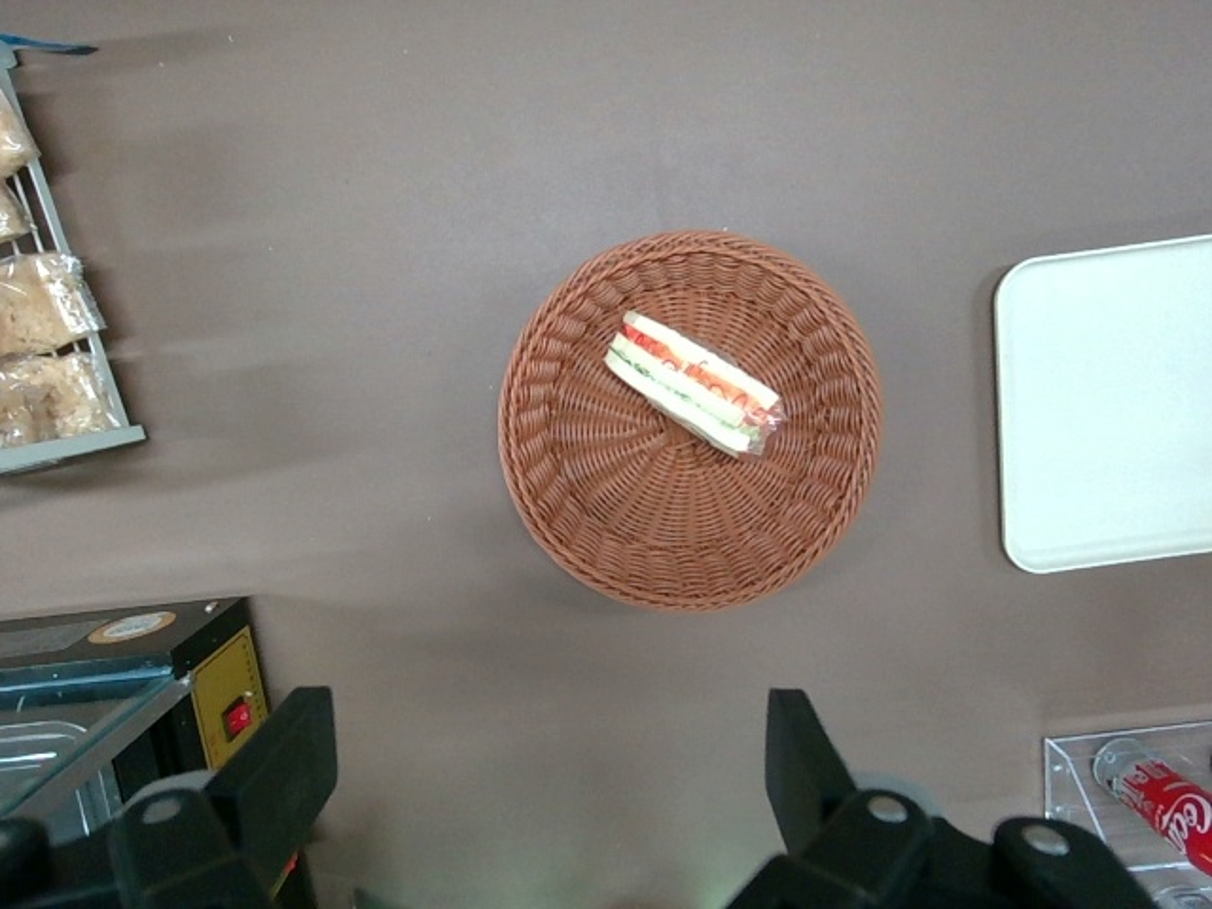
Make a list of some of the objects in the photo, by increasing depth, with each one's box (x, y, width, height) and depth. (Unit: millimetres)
- packaged bread: [606, 312, 180, 148]; 519 mm
- packaged bread: [0, 252, 104, 104]; 559 mm
- packaged bread: [0, 375, 55, 74]; 566 mm
- packaged bread: [0, 352, 121, 85]; 573 mm
- gray rack: [0, 42, 146, 431]; 575 mm
- red soda can: [1093, 739, 119, 136]; 594 mm
- white tray: [994, 237, 218, 335]; 603 mm
- brown wicker basket: [500, 231, 381, 381]; 617 mm
- clear plastic container: [1043, 722, 169, 178]; 666 mm

